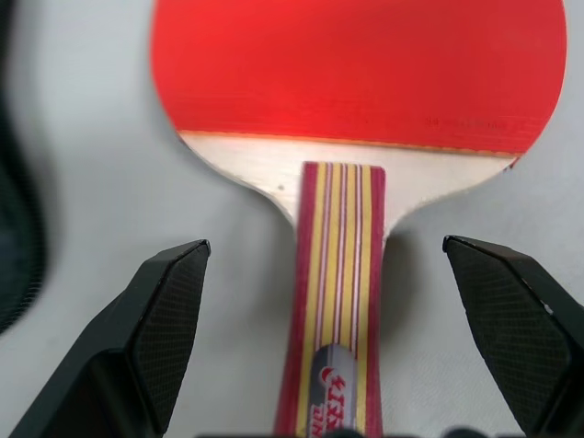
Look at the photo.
(1) Guess how far point x=15, y=261 is from the lens. Give it in mm.
Solution: Approximately 123 millimeters
(2) Point x=156, y=342 and point x=405, y=179: distance in mm?
Solution: Approximately 82 millimeters
(3) From this vantage point, how far off is point x=405, y=179 in mm?
Solution: Approximately 111 millimeters
(4) What's the distance from my viewpoint to point x=393, y=199 in mm?
Solution: Approximately 108 millimeters
(5) Along the viewing direction, how far away is point x=156, y=342 in mm?
Solution: Approximately 67 millimeters
(6) How far is point x=358, y=135 from me, looking through this camera in mm?
Solution: Approximately 119 millimeters
(7) which one closer to camera, point x=316, y=290 or point x=139, y=279?
Solution: Point x=139, y=279
